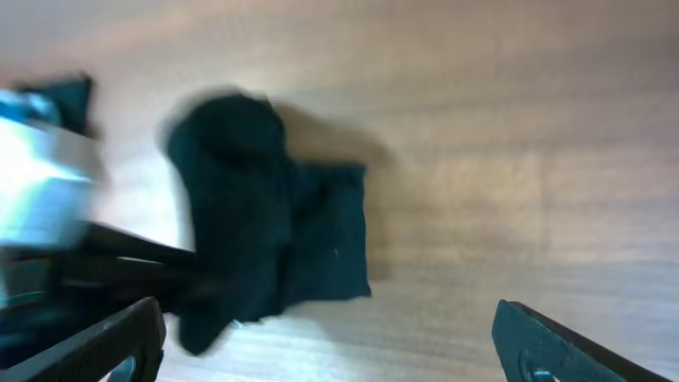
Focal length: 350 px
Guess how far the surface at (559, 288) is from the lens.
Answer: From the viewpoint of this photo, the surface at (559, 288) is 29.1 cm away.
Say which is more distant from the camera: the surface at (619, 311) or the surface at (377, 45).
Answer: Of the surface at (619, 311) and the surface at (377, 45), the camera is farther from the surface at (377, 45).
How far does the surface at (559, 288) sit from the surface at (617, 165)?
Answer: The real-world distance between the surface at (617, 165) and the surface at (559, 288) is approximately 11.7 cm.
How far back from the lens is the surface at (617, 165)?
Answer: From the look of it, the surface at (617, 165) is 29.3 cm from the camera.
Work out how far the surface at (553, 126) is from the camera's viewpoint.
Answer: Relative to the camera, the surface at (553, 126) sits at a depth of 31.6 cm.
